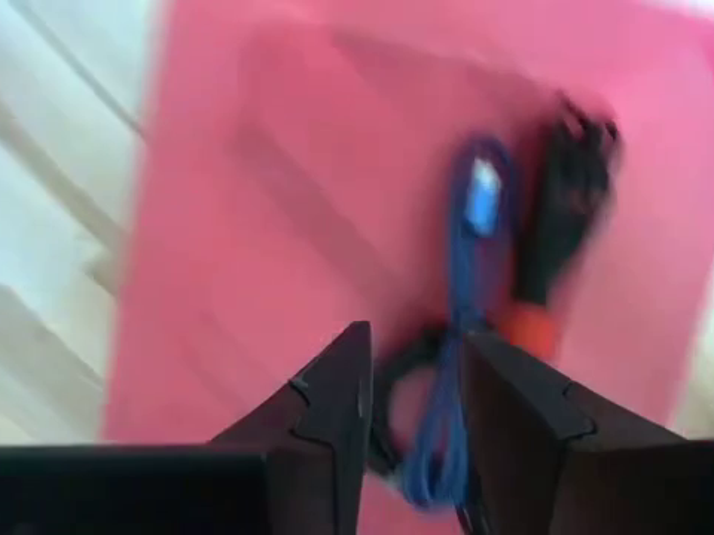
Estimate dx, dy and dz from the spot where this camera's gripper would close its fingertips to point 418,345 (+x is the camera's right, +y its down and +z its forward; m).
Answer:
(0.013, 0.018, 0.111)

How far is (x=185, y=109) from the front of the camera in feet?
0.681

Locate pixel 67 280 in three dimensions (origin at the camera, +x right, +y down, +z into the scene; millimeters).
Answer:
(-128, 5, 218)

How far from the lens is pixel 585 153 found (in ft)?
0.613

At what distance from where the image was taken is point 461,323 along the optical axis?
21.2 centimetres

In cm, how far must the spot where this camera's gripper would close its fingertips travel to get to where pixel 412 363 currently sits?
11.4

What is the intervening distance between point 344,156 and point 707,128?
16.9 cm

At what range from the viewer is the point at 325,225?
0.710ft

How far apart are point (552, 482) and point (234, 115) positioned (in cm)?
19.1

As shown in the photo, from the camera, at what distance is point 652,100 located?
0.213 m

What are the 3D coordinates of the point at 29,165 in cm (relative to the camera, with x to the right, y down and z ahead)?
(-13.9, -4.4, 21.0)

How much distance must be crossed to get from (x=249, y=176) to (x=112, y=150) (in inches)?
2.31

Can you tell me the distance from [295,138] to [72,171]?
9.6 cm

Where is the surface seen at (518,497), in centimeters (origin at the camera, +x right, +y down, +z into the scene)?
(2.4, 3.5, 7.2)

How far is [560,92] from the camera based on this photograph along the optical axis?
210mm

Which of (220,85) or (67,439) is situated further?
(67,439)

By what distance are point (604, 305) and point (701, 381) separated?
0.222 ft

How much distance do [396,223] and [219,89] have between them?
9.5cm

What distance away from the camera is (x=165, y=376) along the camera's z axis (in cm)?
22.6

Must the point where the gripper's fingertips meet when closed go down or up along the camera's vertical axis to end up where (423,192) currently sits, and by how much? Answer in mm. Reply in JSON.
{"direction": "up", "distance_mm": 52}

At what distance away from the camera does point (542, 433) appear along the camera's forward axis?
0.062 metres

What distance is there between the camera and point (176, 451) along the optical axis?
0.118 ft

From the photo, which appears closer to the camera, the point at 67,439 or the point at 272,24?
the point at 272,24

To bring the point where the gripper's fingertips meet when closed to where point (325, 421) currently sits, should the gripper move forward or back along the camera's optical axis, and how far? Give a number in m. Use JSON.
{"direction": "back", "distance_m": 0.045}
